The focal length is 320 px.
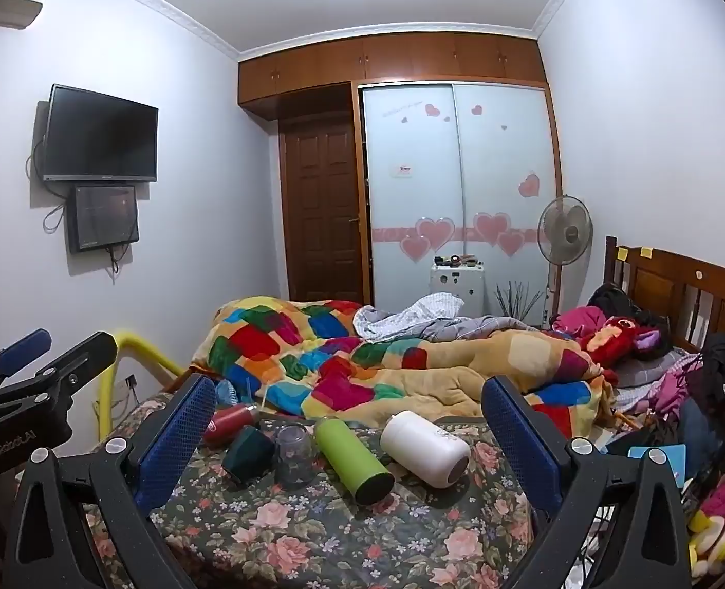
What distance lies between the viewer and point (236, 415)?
553 millimetres

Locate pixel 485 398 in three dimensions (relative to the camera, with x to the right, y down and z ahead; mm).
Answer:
(50, 42, 118)

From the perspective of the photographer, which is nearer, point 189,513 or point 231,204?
point 189,513

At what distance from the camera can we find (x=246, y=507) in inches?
15.32

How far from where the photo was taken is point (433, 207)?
2250mm

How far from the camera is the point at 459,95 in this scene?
1986 millimetres

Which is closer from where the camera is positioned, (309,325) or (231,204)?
(309,325)

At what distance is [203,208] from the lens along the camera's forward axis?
6.474 ft

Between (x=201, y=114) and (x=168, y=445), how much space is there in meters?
2.423

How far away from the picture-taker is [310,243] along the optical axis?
10.236ft

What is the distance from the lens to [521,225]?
2135mm

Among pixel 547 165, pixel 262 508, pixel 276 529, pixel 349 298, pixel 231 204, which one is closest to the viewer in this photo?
pixel 276 529

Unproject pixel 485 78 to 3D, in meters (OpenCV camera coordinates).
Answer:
(0.964, -1.624, 1.876)

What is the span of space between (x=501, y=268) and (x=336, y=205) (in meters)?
1.639

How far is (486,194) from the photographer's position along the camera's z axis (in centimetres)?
214.1

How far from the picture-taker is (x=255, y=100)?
7.406 feet

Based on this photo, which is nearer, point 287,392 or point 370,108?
point 287,392

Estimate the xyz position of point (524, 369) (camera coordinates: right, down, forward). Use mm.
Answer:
(438, 202, 760)

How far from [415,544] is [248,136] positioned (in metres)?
3.016

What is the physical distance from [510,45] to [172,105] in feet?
8.373

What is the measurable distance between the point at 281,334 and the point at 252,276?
176.1 centimetres

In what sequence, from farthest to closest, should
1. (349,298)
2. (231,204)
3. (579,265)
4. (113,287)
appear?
(349,298) → (231,204) → (579,265) → (113,287)

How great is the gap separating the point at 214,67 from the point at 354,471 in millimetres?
2712
